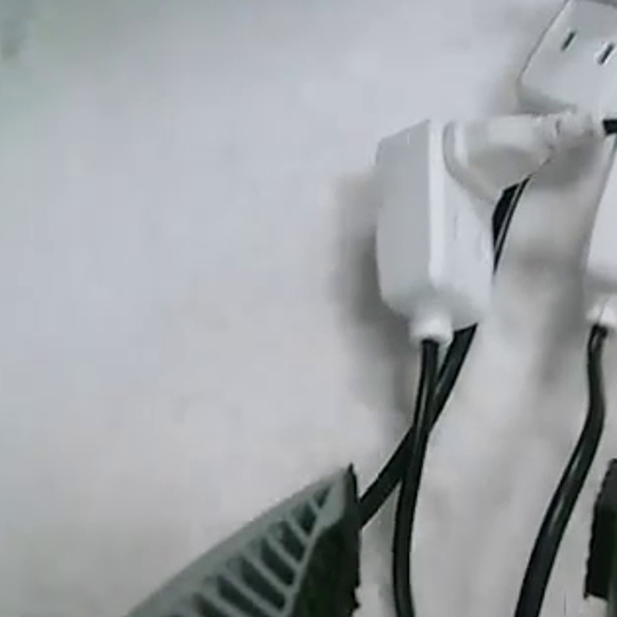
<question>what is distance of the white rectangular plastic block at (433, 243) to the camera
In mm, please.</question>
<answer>approx. 201 mm</answer>
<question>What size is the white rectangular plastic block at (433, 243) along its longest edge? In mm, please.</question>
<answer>approx. 48 mm</answer>
